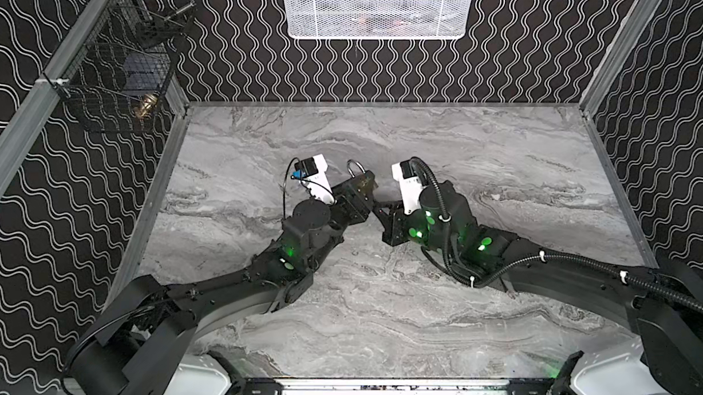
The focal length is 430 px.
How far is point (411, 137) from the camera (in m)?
1.161
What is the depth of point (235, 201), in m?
1.033
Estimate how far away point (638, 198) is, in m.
1.048
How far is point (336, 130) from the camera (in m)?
1.178
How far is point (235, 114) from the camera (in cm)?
121.1
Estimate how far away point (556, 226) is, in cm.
99.5
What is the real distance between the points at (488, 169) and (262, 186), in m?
0.572
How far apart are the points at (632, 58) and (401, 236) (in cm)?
79.8
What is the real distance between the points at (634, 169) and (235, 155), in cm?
101.5
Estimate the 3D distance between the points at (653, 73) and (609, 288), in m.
0.731
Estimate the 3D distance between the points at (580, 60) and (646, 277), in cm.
83.1
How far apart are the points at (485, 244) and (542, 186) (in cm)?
50.7
